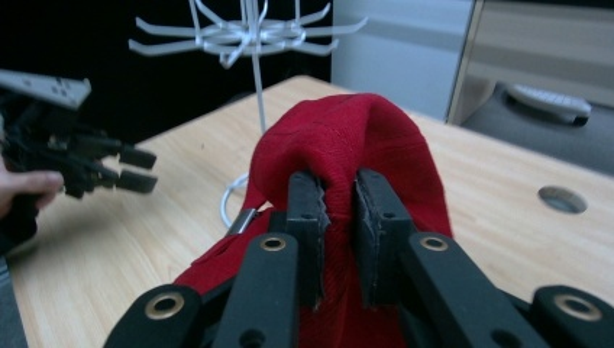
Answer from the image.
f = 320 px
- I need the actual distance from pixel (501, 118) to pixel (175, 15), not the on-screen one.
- About 1.619 m.
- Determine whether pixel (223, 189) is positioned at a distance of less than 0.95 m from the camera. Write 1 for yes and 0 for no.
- 1
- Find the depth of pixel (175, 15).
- About 1.225 m.
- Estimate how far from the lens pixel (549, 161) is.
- About 0.445 m.
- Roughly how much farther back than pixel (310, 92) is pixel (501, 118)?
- About 0.962 m.
